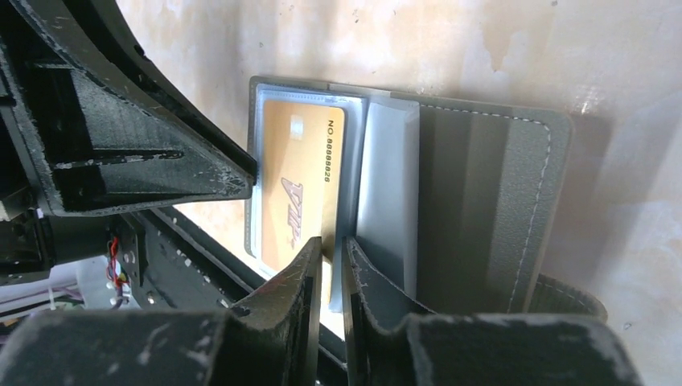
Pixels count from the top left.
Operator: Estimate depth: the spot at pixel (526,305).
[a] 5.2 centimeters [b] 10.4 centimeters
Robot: b
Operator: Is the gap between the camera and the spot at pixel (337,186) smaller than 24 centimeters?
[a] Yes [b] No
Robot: a
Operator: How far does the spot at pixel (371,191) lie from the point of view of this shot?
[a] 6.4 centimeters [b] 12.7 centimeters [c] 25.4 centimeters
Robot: b
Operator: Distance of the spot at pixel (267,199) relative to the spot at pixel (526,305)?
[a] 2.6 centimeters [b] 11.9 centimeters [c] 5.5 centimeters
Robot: b
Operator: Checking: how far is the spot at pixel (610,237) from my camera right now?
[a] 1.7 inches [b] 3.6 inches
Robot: b
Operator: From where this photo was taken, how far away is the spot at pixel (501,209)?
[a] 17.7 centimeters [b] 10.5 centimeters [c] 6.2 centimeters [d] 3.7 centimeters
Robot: b
